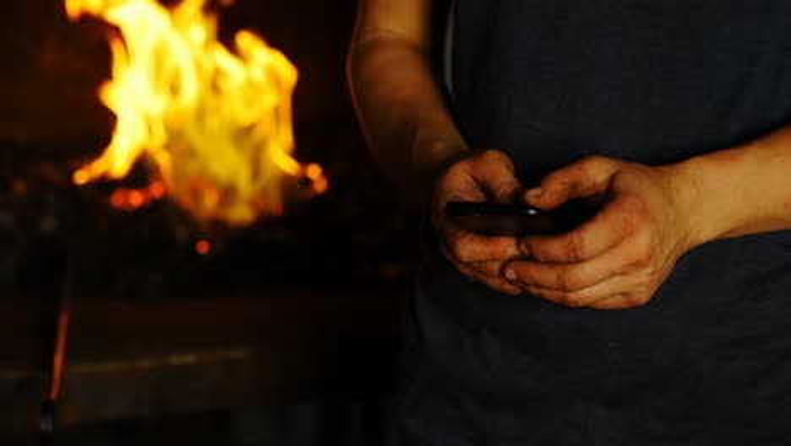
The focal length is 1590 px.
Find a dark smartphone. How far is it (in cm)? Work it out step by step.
Position in the image: (499, 218)
Endpoints: (445, 210), (553, 223)
Apparent size = sqrt((553 - 445)^2 + (223 - 210)^2) = 109 px
True size ≈ 8.5 cm
Depth = focal length * true size / apparent size = 1590 * 8.5 / 109 = 124.0 cm
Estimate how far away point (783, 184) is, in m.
1.304
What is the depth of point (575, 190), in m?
1.263
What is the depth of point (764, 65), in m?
1.335
